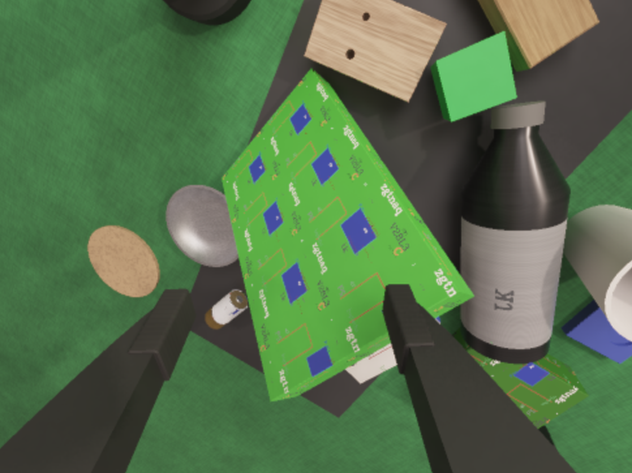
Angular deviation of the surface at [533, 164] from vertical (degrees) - 59°
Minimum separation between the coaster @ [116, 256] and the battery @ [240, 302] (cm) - 7.7 centimetres
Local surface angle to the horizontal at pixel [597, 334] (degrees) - 0°
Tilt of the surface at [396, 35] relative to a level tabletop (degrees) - 0°
